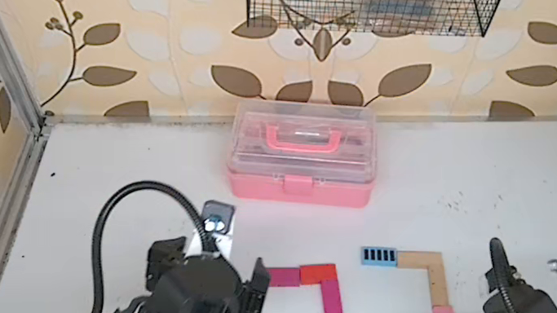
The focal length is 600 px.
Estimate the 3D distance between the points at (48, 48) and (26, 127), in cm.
20.7
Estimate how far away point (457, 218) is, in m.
1.091
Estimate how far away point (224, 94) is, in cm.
122.0
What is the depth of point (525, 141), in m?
1.230
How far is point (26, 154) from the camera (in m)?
1.243
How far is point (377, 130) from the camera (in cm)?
118.9
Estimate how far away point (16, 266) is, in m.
1.037
